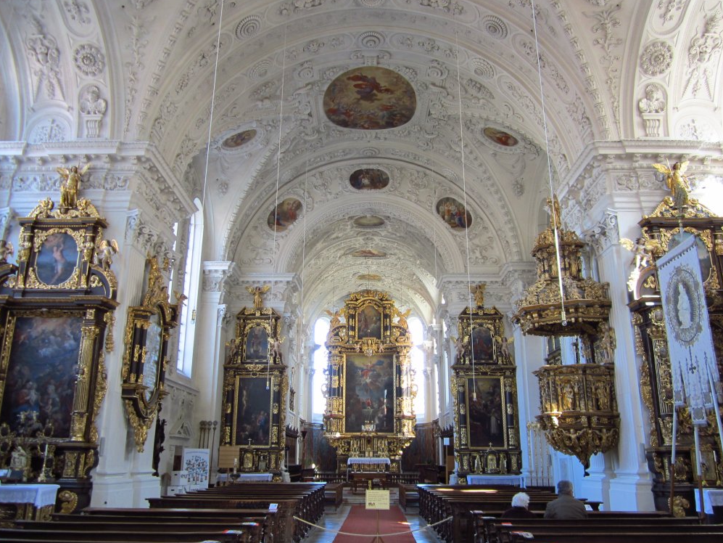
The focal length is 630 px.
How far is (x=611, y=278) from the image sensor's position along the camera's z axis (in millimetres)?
10925

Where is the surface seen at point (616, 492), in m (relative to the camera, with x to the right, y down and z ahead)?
(4.16, 3.60, 10.23)

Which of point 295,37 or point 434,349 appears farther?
point 434,349

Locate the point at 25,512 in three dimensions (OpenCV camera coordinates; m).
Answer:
(-4.56, 3.26, 8.50)

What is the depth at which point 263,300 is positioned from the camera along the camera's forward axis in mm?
19953

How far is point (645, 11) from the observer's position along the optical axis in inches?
439

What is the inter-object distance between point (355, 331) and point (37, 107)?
70.8 feet

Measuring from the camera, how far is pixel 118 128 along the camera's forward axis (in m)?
11.4

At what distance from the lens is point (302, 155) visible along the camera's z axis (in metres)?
18.5

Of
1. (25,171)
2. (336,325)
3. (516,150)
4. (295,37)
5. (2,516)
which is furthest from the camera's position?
(336,325)

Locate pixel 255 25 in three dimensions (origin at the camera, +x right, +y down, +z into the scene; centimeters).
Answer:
(-213, -496, 1263)

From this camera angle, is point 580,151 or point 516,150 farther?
point 516,150

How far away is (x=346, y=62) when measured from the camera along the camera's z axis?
48.2ft

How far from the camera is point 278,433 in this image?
1859 centimetres

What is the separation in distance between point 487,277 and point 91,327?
12.9m

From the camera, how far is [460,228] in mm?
20139

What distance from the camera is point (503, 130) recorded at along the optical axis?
15822 millimetres

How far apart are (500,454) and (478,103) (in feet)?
32.8

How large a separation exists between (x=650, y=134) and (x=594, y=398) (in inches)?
195

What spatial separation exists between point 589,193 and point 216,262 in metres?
10.4

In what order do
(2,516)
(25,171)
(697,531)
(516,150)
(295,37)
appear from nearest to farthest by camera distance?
1. (697,531)
2. (2,516)
3. (25,171)
4. (295,37)
5. (516,150)

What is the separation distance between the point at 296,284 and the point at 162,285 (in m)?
9.47

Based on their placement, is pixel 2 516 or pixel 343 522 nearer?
pixel 2 516
